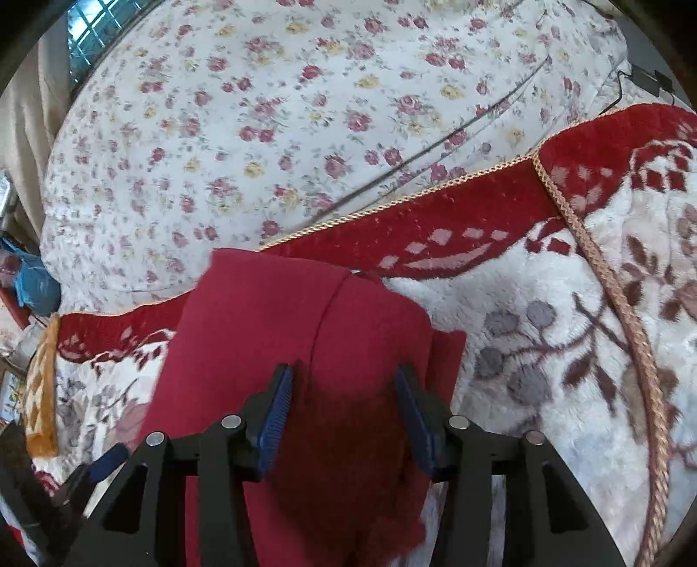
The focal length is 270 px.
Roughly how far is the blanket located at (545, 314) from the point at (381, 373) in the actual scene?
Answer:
129 millimeters.
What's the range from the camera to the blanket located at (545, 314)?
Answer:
150 millimeters.
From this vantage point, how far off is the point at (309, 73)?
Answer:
250 millimeters.
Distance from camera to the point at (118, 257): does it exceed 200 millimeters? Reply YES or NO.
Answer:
YES.
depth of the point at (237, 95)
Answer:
262 millimeters.
